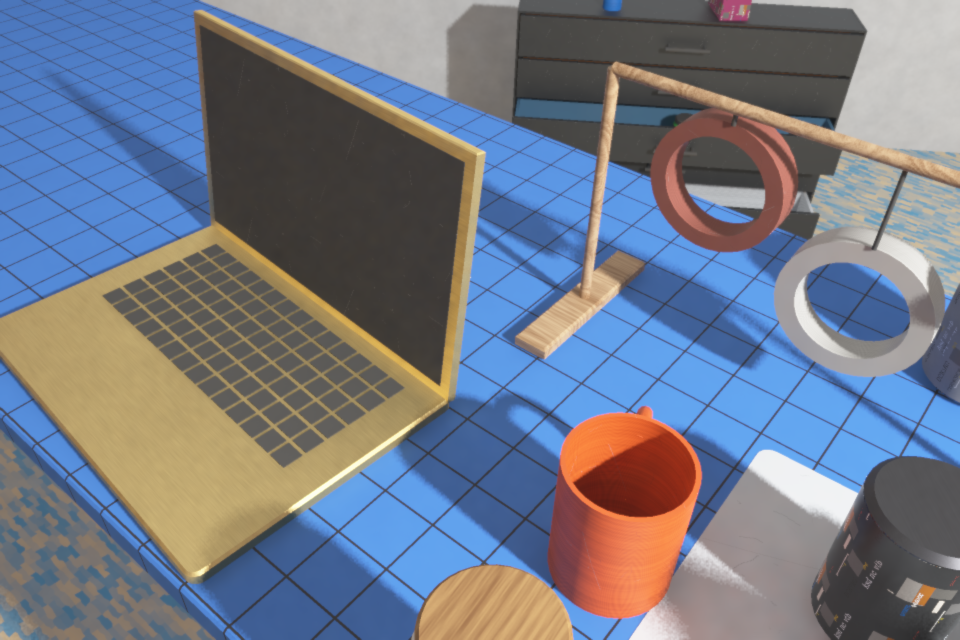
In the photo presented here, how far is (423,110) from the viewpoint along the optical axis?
1.014m

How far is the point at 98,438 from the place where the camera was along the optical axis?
0.587 metres

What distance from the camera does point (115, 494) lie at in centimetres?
55.7

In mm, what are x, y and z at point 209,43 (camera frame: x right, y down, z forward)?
(-222, -227, 680)

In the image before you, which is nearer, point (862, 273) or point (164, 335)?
point (164, 335)

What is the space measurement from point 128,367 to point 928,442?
24.01 inches

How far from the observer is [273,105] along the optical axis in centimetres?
64.6

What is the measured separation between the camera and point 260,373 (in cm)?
63.9

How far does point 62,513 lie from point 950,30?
2.710 metres

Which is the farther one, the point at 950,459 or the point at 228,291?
the point at 228,291

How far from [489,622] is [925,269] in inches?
14.59

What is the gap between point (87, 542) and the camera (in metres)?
1.534

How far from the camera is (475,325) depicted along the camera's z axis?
70.8 cm

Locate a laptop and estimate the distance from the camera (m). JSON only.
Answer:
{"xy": [266, 310], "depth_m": 0.698}

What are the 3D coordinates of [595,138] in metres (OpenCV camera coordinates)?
(0.301, -0.473, 2.156)

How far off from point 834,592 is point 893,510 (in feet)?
0.243

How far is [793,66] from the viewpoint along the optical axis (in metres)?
2.090

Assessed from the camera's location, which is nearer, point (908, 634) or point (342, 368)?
point (908, 634)
